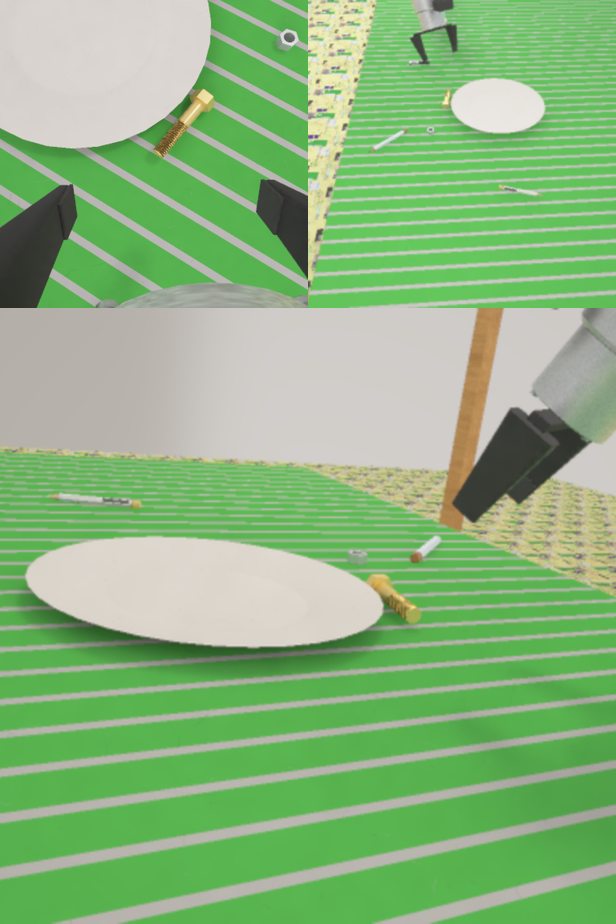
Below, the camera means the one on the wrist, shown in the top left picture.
I'd like to know the vertical offset, gripper frame, from my fingers' line to the plate.
A) 5.9 cm down
B) 5.9 cm up
Answer: B) 5.9 cm up
The nut sits on which side of the fingers, left or right?
A) right
B) left
Answer: A) right
Along the approach axis only, how far from the fingertips to the bolt?
A) 2.4 cm
B) 5.1 cm
C) 11.1 cm
Answer: C) 11.1 cm
In the wrist camera image, what side-to-side and up-down translation aligns the tool tip with the bolt?
A) 3.7 cm to the right, then 2.6 cm down
B) 3.7 cm to the left, then 2.6 cm down
C) 3.7 cm to the right, then 2.6 cm up
D) 3.7 cm to the left, then 2.6 cm up
Answer: C) 3.7 cm to the right, then 2.6 cm up
